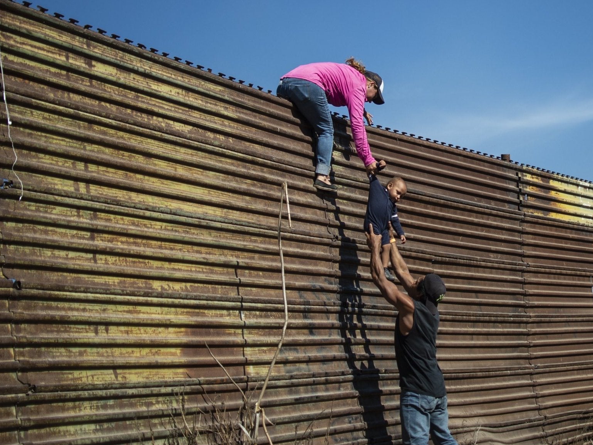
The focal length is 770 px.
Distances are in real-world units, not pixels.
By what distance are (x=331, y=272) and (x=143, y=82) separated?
7.39 feet

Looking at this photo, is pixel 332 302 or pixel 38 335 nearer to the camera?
pixel 38 335

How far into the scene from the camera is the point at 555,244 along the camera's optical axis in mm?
9368

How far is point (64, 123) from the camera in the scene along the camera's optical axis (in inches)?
196

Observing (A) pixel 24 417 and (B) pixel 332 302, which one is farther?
(B) pixel 332 302

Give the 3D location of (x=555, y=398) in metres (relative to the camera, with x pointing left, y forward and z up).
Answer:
(-3.03, 8.83, -2.06)

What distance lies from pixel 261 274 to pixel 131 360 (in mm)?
1384

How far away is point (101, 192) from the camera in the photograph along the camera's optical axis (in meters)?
5.09

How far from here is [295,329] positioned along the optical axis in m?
6.09

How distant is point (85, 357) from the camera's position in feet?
15.5

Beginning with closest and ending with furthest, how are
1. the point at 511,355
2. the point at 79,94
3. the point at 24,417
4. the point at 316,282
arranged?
the point at 24,417 < the point at 79,94 < the point at 316,282 < the point at 511,355

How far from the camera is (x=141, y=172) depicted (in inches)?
210

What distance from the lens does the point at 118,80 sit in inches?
212

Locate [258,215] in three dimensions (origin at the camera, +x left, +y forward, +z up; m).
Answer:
(0.30, 6.07, 0.05)

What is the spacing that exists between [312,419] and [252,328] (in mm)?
887

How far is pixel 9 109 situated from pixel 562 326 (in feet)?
22.9

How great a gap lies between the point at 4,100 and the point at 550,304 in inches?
265

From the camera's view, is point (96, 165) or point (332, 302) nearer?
point (96, 165)

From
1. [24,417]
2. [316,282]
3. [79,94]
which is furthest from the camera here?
[316,282]

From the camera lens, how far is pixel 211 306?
5.51 m

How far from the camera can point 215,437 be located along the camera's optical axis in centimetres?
522

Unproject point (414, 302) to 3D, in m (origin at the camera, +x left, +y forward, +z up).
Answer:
(-0.98, 6.28, -0.66)

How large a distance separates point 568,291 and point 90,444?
668 centimetres
